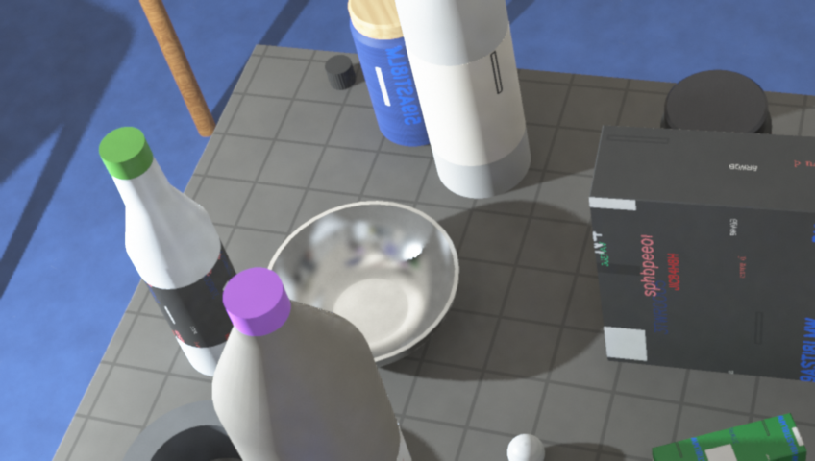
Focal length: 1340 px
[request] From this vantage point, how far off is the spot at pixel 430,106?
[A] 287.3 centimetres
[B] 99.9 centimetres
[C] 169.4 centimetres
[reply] B
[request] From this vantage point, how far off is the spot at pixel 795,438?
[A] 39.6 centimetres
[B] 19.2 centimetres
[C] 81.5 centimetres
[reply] C
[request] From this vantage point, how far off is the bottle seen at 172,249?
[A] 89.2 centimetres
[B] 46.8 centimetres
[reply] A
